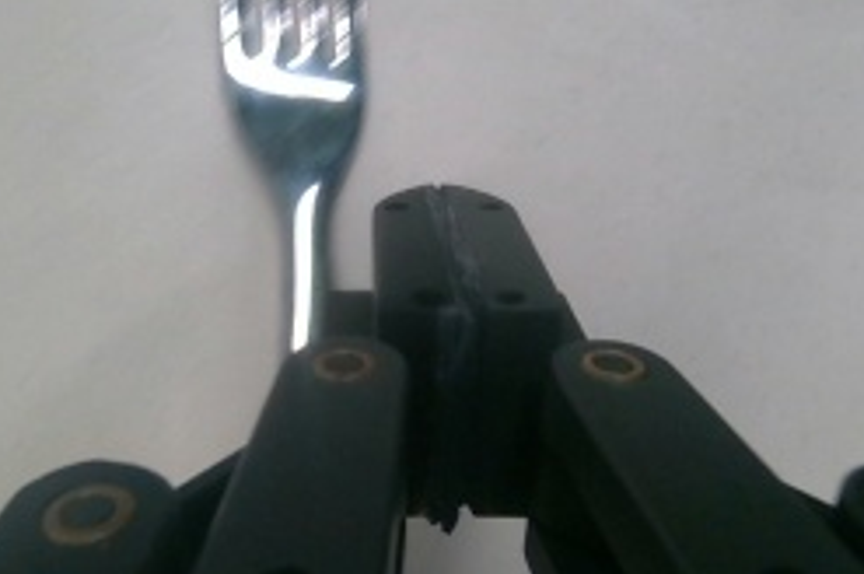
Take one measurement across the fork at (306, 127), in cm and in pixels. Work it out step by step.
True size ≈ 1.9 cm
Edges: (243, 127), (358, 127)
Size in pixels = 358 − 243 = 115 px
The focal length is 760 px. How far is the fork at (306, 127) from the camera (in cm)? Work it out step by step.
Depth = focal length × true size ÷ size in pixels = 760 × 1.9 ÷ 115 = 12.6 cm
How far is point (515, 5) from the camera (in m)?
0.137
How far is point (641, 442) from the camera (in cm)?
6.9
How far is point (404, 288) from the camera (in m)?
0.089
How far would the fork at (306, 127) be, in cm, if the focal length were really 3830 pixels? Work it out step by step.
Depth = focal length × true size ÷ size in pixels = 3830 × 1.9 ÷ 115 = 63.3 cm
